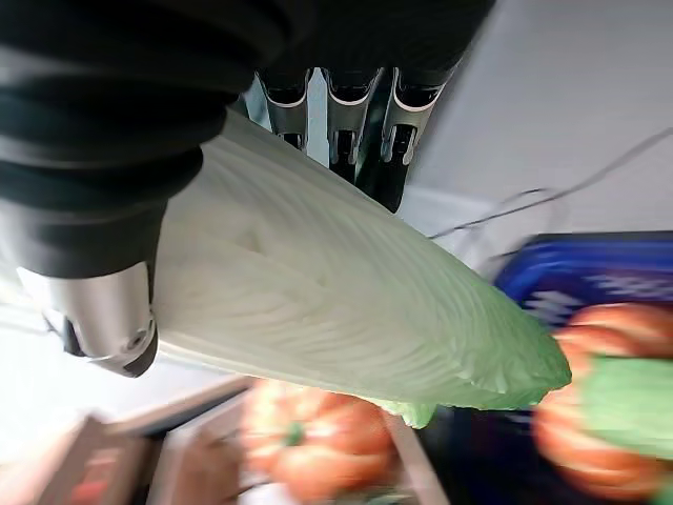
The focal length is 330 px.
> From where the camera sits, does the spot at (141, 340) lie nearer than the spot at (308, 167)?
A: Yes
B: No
A
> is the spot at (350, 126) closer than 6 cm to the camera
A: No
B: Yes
A
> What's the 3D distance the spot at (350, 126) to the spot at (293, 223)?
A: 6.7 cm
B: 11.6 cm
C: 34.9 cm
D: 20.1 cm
A
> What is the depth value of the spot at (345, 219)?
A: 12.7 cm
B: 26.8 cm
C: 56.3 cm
A
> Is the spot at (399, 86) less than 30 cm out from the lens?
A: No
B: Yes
B
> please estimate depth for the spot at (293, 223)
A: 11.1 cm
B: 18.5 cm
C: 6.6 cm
A
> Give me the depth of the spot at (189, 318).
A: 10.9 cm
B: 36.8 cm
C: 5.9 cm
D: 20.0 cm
A
